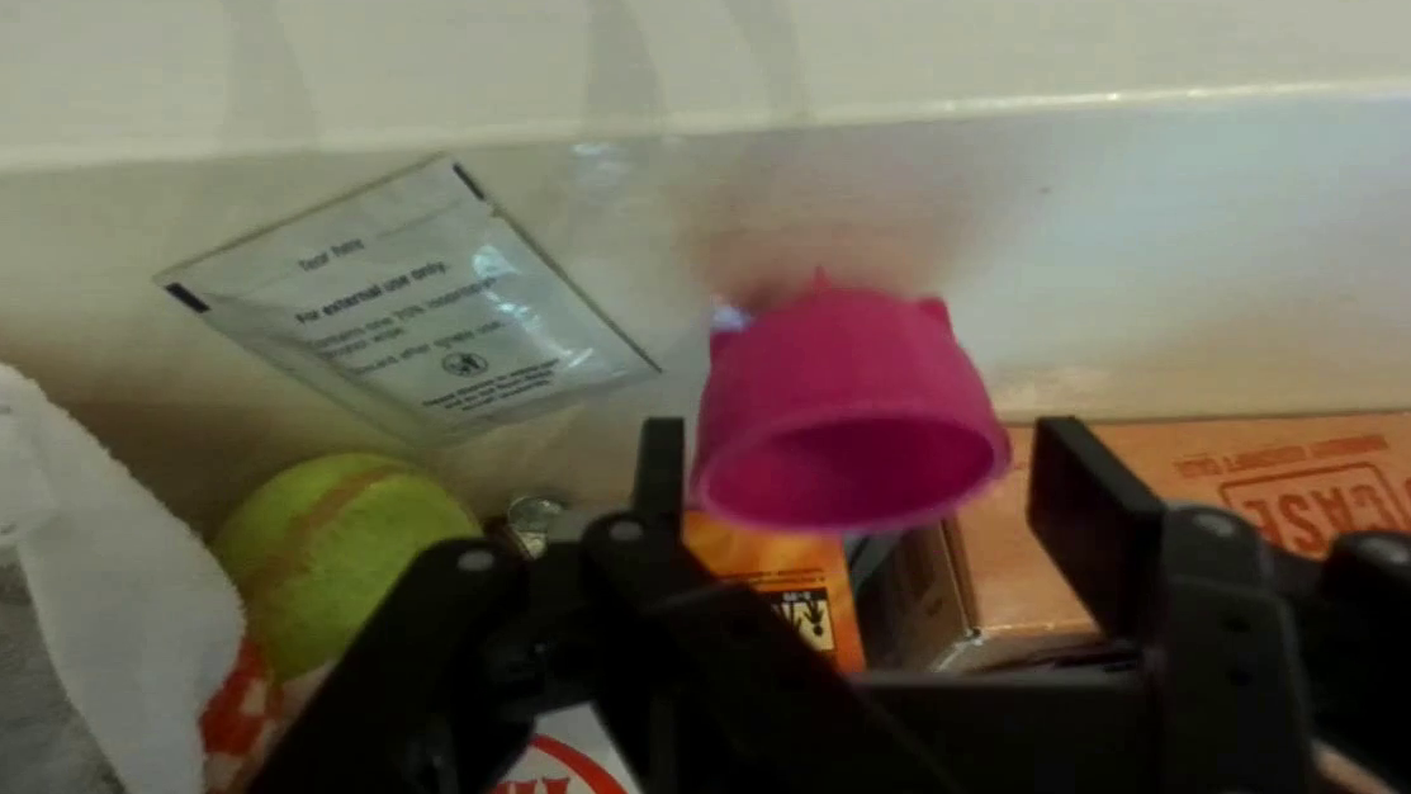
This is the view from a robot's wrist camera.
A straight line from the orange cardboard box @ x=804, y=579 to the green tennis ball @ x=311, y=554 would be 13 centimetres long.
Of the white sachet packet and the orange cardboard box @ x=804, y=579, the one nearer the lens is the white sachet packet.
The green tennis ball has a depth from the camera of 20 centimetres.
